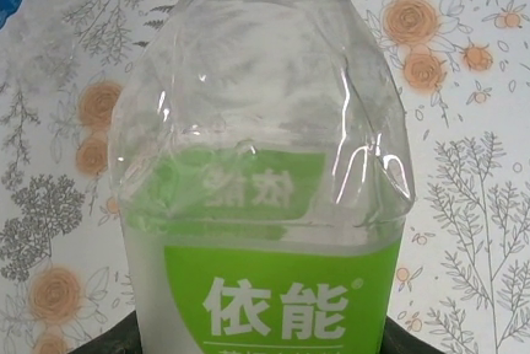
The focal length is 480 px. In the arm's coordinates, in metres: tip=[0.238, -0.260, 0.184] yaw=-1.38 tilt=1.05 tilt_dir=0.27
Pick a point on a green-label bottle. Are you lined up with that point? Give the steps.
Green-label bottle: at (263, 267)
Where the gripper would land if lowered straight down: (261, 305)
Error right in the image ≈ 0.010 m
Error up in the image ≈ 0.003 m
Image right, in the arm's axes = (cos(yaw), sin(yaw)) = (cos(-1.38), sin(-1.38)) = (0.190, -0.982)
Image up, in the arm's axes = (-sin(yaw), cos(yaw)) = (0.982, 0.190)
Move = error right * image right + error up * image up = 0.010 * (0.190, -0.982) + 0.003 * (0.982, 0.190) = (0.005, -0.009) m
Goal = tip + move = (0.238, -0.260) + (0.005, -0.009) = (0.243, -0.269) m
Length of the move = sqrt(0.005^2 + (-0.009)^2) = 0.010 m
Lined up (within 0.02 m)? 0.010 < 0.02, so yes
